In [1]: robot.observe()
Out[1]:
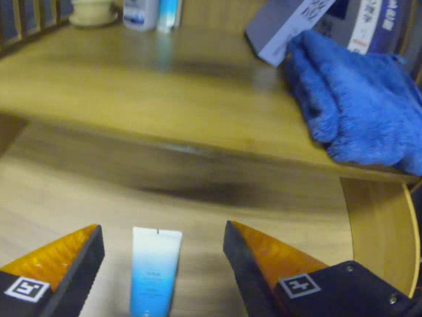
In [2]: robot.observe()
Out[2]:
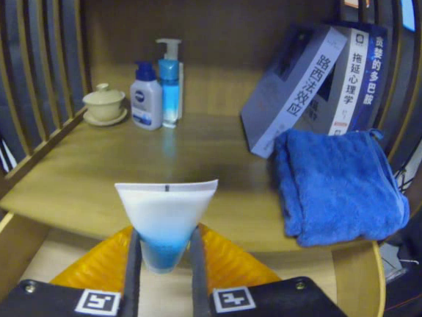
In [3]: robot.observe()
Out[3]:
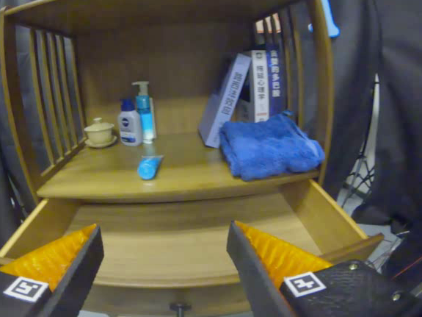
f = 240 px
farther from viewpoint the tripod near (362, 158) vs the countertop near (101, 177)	tripod
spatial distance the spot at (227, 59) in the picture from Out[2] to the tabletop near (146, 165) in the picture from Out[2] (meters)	0.28
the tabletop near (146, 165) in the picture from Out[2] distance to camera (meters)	0.34
